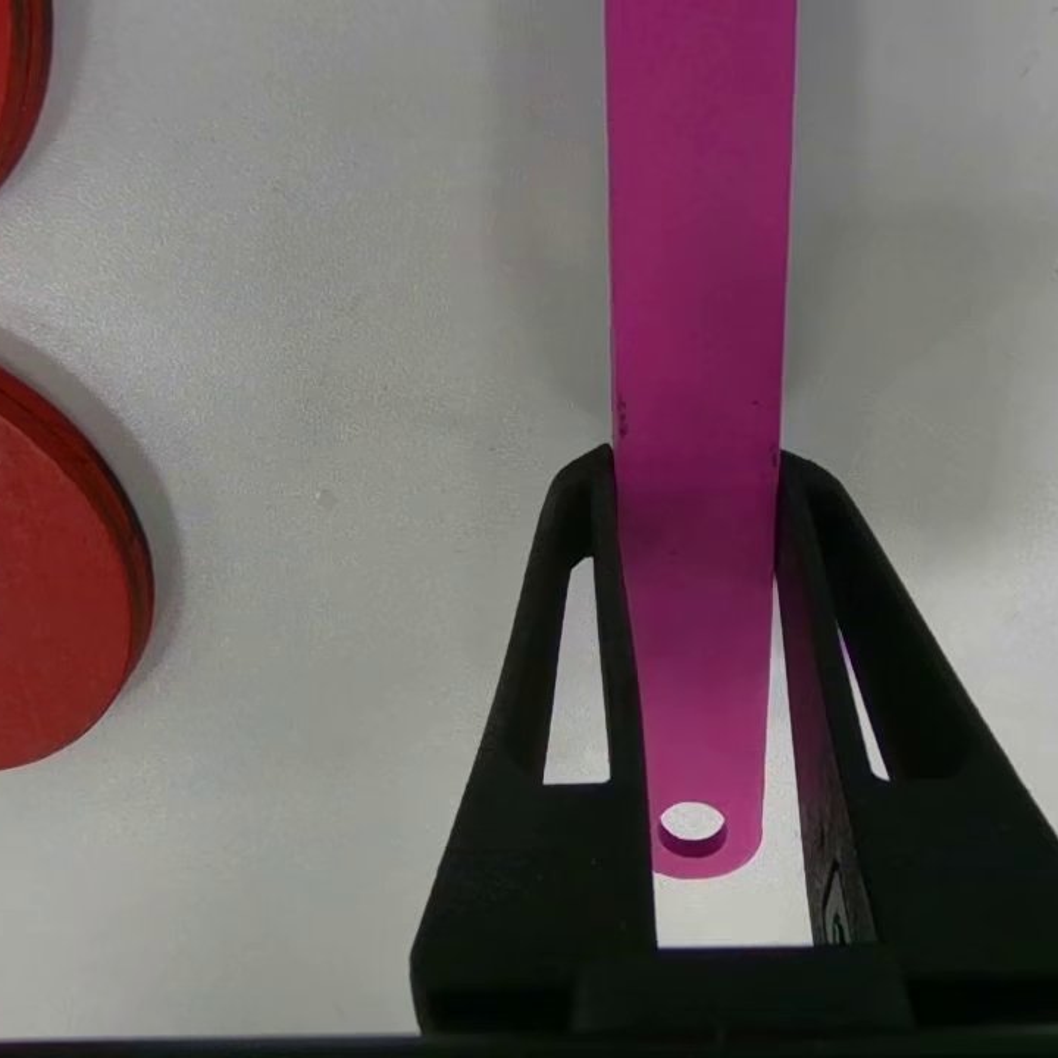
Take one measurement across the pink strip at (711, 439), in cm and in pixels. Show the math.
Real span ≈ 1.9 cm
Endpoints: (614, 439), (779, 439)
Span in the image = 779 - 614 = 165 px
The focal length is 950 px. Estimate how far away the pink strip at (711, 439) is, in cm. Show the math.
Distance = focal length × real span / span in the image = 950 × 1.9 / 165 = 10.9 cm
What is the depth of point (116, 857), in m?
0.166
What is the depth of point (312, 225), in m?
0.117
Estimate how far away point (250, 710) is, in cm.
15.2
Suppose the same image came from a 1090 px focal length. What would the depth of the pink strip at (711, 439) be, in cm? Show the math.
Distance = focal length × real span / span in the image = 1090 × 1.9 / 165 = 12.6 cm
